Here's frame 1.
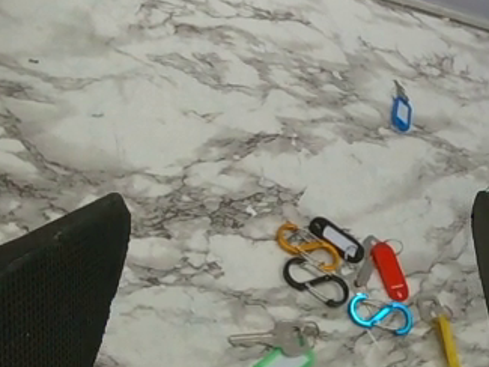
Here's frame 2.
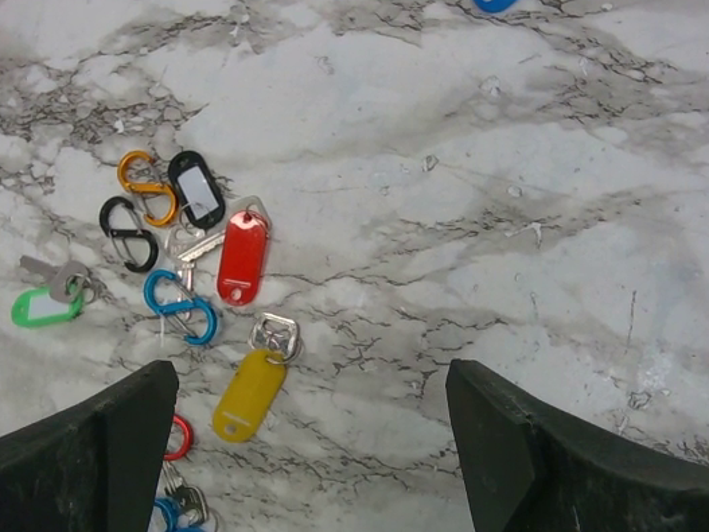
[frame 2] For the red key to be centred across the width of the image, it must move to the right.
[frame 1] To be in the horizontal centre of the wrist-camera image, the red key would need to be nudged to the left.
